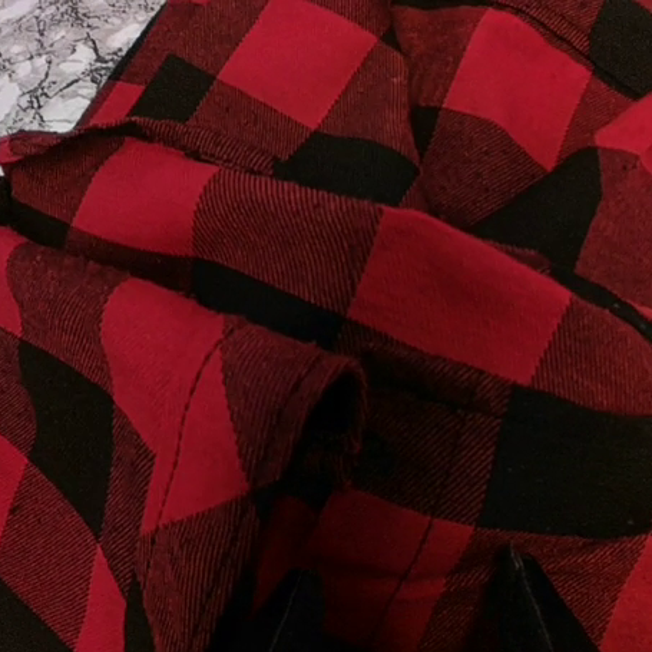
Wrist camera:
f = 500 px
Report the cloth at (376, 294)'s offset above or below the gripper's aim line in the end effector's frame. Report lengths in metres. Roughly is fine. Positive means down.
-0.05

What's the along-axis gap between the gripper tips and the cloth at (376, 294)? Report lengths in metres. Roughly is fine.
0.03

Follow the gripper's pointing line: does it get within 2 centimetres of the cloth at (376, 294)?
No

